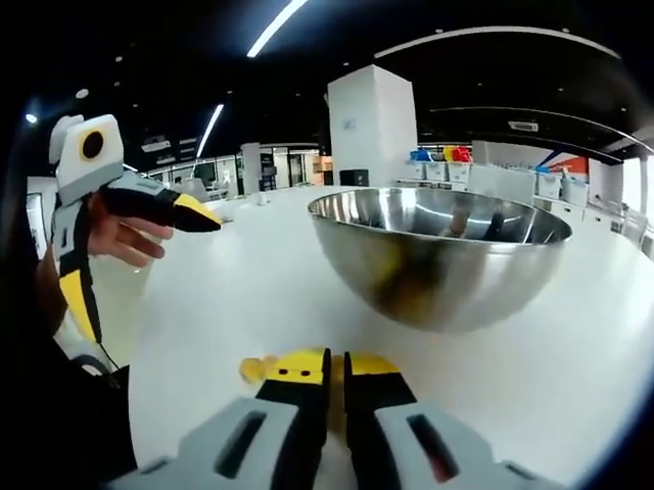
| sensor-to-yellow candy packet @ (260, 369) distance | 11.9 cm |
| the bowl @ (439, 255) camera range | 6.8 cm |
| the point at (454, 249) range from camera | 6.4 cm |
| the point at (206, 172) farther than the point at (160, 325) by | 528.9 cm |
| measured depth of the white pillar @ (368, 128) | 267.9 cm |
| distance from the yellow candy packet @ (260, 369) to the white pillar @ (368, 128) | 313.5 cm |
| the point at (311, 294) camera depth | 20.9 cm |
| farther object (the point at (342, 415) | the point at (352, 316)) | the point at (352, 316) |
